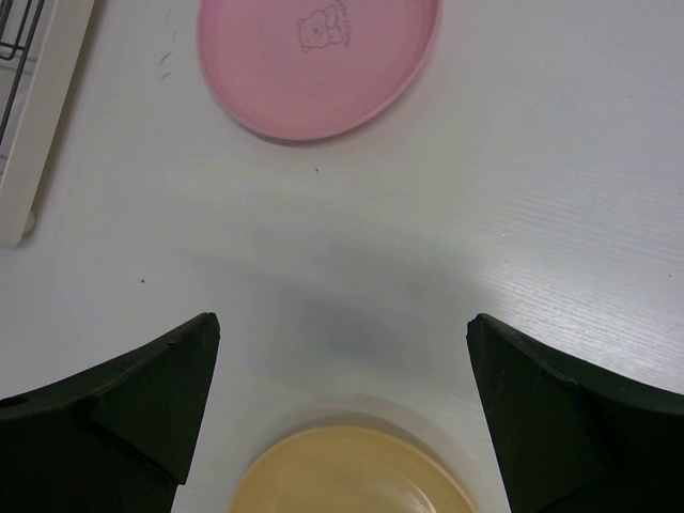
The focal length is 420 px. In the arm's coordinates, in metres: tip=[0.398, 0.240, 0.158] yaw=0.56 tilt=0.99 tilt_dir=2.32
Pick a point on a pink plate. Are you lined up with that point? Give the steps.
Pink plate: at (302, 70)
Spot straight below the gripper: (405, 313)
Gap right in the picture ≈ -0.079 m
Gap up in the picture ≈ 0.198 m
Picture right, in the arm's axes = (cos(yaw), sin(yaw)) = (cos(0.56), sin(0.56)) = (0.847, 0.531)
Picture up, in the arm's axes = (-sin(yaw), cos(yaw)) = (-0.531, 0.847)
Move = gap right × picture right + gap up × picture up = -0.079 × (0.847, 0.531) + 0.198 × (-0.531, 0.847) = (-0.172, 0.126) m
Target = tip + move = (0.398, 0.240) + (-0.172, 0.126) = (0.226, 0.366) m
Length of the move = √((-0.172)² + 0.126²) = 0.213 m
Lined up (within 0.02 m)? 0.213 ≥ 0.02, so no
